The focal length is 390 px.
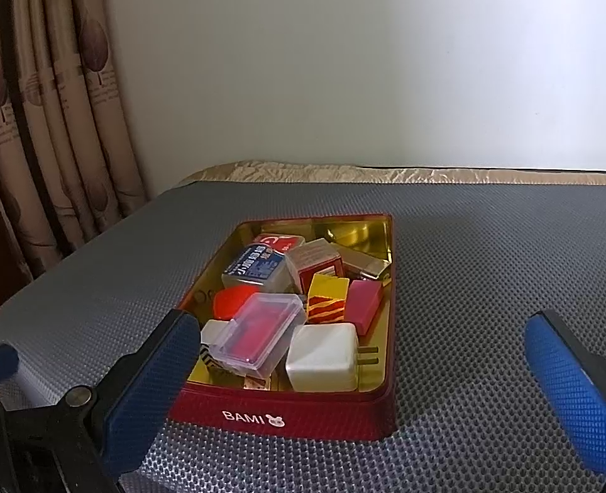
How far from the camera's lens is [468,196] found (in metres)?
0.50

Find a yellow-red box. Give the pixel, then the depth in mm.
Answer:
(329,300), 290 mm

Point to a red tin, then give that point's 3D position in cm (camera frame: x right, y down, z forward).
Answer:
(296, 415), at (-0.7, 10.3, 22.2)

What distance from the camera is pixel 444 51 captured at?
0.52 metres

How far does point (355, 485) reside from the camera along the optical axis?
0.663ft

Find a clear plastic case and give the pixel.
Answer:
(264, 333)

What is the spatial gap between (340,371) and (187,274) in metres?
0.26

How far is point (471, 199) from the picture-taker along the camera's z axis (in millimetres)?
491

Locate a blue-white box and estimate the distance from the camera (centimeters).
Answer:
[255,267], 37.0 centimeters

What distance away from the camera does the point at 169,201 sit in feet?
2.25

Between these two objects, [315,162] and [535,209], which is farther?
[315,162]

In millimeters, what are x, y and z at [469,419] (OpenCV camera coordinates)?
(104, 118, 222)

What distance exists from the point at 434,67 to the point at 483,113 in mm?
109

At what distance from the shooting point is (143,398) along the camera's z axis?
0.271 ft

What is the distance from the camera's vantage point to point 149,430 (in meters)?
0.08

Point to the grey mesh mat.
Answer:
[559, 258]

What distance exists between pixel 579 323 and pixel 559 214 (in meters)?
0.20

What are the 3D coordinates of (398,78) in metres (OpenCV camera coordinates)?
(0.151, -0.273, 0.577)

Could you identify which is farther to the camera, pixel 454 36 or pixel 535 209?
pixel 454 36

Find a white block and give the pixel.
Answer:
[321, 358]

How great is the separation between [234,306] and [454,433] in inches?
7.78

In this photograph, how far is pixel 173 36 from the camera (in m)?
0.71

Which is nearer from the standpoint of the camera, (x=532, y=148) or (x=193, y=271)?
(x=193, y=271)
